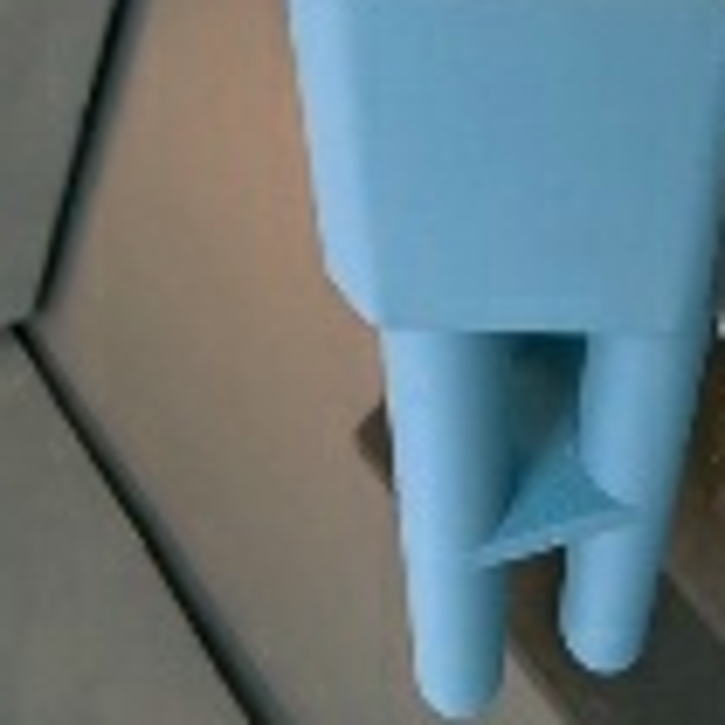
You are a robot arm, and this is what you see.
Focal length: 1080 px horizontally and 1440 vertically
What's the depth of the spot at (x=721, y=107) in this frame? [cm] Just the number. 11.7
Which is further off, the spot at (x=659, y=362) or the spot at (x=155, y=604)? spot at (x=155, y=604)
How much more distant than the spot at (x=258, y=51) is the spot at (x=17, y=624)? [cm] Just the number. 6.1
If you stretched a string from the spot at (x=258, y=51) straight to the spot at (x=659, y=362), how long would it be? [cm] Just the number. 23.7
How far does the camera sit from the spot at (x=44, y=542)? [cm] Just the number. 44.1
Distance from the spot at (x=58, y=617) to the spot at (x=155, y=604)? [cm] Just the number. 3.7
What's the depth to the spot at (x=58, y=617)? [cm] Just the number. 42.9
